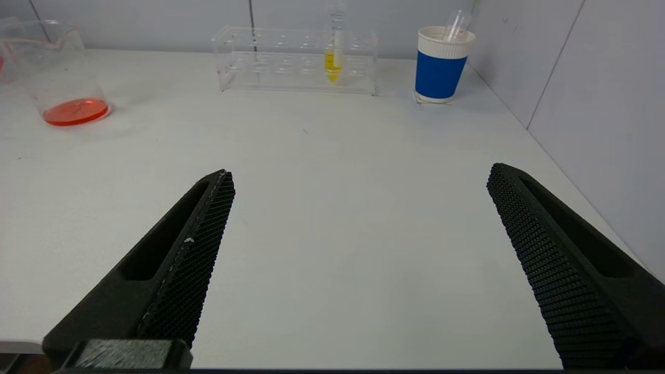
The point at (x=528, y=130) appears at a camera distance of 0.447m.
Between the point at (x=201, y=53) and the point at (x=273, y=335), the one more in the foreground is the point at (x=273, y=335).
The extra depth of the point at (x=318, y=78) over the point at (x=328, y=233) is 0.229m.
